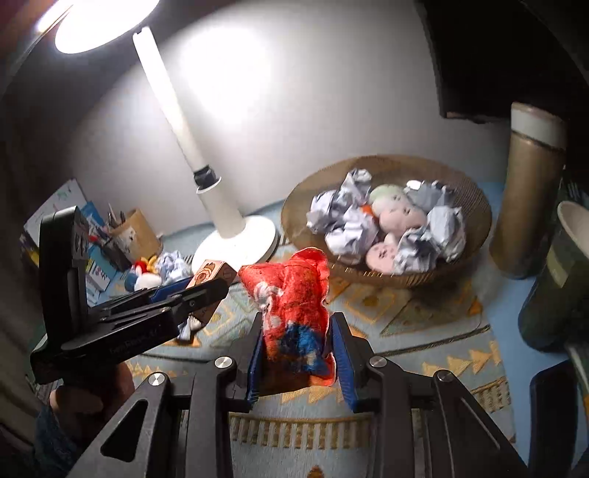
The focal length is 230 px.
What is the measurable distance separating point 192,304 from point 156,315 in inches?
1.62

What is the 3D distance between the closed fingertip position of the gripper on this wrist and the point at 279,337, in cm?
3.4

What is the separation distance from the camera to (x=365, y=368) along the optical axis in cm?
7.5

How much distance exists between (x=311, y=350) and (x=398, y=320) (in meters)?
0.159

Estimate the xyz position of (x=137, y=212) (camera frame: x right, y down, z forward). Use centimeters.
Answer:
(-36.1, -10.9, 41.5)

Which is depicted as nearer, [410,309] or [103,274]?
[410,309]

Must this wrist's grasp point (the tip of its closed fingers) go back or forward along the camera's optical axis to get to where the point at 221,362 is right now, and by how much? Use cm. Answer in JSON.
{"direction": "back", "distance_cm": 5.3}

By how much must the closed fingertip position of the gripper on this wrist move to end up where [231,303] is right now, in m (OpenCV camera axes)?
(-0.092, 0.024, 0.172)

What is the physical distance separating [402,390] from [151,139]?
512 millimetres

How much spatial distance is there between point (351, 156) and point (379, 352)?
0.317m

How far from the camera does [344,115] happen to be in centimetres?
31.2

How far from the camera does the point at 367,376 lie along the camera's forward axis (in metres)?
0.073

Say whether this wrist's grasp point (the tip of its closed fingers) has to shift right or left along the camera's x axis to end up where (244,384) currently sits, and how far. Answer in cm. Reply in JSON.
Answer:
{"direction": "left", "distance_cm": 1.9}

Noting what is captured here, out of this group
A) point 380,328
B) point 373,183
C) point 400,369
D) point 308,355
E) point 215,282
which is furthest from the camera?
point 373,183

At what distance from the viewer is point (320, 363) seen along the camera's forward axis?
9.5cm

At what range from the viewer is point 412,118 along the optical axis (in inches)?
11.70

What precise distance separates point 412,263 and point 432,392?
151 mm

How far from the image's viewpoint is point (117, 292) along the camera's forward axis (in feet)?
1.399

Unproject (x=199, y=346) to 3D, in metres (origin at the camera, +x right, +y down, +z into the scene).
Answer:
(-0.126, 0.111, 0.261)

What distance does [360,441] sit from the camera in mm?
142

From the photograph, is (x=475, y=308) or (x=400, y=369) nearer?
(x=400, y=369)

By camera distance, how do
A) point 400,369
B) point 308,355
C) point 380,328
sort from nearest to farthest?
1. point 400,369
2. point 308,355
3. point 380,328

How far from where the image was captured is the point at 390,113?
298 mm

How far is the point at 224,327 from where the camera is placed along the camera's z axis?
0.898 feet

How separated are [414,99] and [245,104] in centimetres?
28.4

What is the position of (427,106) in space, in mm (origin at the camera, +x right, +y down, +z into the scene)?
(223, -264, 276)

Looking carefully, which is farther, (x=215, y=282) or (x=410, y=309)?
(x=410, y=309)
